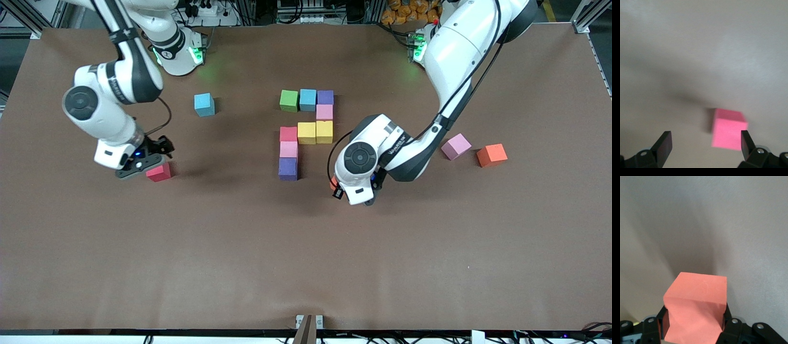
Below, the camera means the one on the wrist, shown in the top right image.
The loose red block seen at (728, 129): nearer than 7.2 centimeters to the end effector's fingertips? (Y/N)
N
